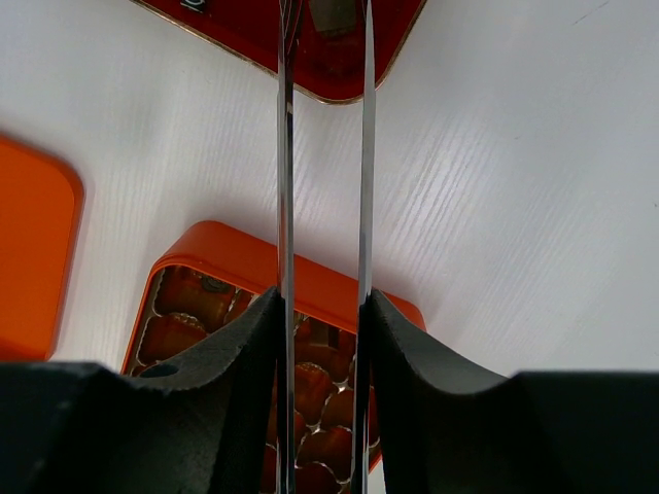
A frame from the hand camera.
L/R of the orange lid w.r.t. gripper: left
